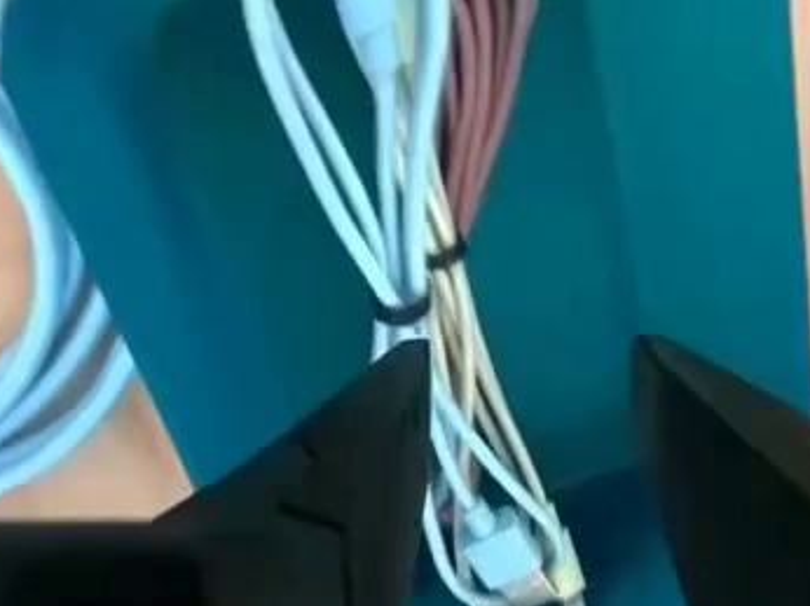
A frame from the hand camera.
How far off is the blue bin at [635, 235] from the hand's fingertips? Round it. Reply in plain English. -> 4 inches in a straight line.
